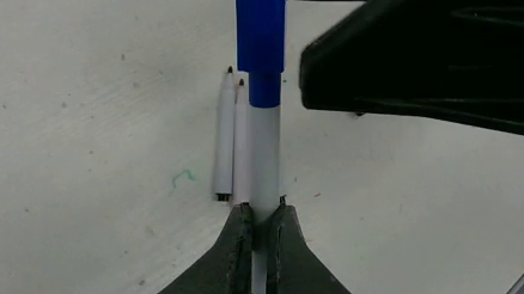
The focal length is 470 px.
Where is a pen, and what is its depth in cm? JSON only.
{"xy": [226, 105], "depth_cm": 30.5}
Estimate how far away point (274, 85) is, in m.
0.122
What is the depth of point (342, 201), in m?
0.335
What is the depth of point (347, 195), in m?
0.337
